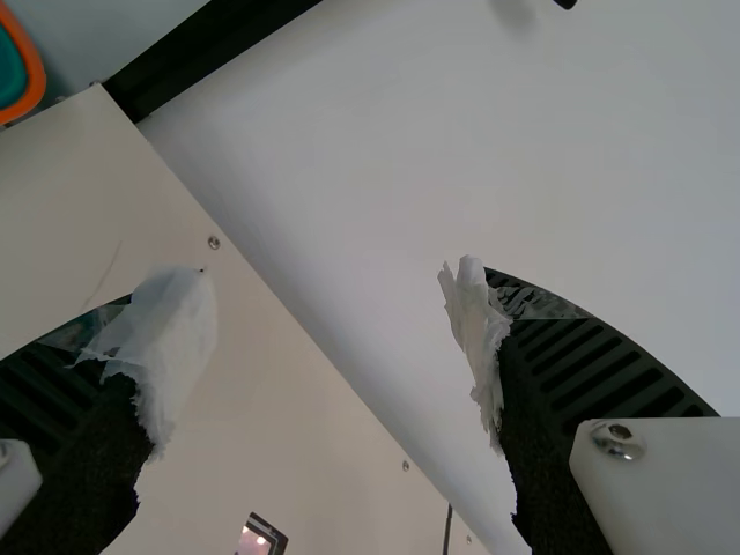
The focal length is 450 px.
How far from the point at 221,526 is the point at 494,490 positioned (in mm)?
515

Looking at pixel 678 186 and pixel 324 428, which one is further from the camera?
pixel 324 428

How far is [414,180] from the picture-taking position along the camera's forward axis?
1.420 feet

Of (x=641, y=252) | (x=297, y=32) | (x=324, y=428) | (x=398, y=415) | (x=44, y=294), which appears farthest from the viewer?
(x=398, y=415)

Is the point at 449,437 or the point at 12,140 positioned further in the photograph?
the point at 449,437

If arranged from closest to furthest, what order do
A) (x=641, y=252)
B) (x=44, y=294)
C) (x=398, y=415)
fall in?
(x=44, y=294) < (x=641, y=252) < (x=398, y=415)

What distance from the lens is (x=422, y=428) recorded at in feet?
2.237

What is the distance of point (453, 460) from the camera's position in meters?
0.720

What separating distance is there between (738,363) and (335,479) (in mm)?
458

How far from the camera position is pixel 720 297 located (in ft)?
1.432

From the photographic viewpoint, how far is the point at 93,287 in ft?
1.115

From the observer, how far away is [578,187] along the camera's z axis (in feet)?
1.318

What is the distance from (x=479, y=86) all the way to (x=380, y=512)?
1.707 ft

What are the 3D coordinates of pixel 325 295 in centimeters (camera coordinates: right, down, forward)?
(-5.4, 3.1, 55.2)

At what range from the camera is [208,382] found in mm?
409

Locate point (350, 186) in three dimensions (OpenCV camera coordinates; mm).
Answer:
(-19, -83, 452)

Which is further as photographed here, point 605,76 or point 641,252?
point 641,252

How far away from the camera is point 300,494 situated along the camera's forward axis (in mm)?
476

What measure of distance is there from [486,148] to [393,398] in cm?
39.4

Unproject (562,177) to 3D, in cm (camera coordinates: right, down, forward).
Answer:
(17.1, -8.2, 39.9)

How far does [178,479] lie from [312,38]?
37.9cm

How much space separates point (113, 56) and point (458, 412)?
58.5cm

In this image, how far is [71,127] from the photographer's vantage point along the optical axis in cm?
35.1
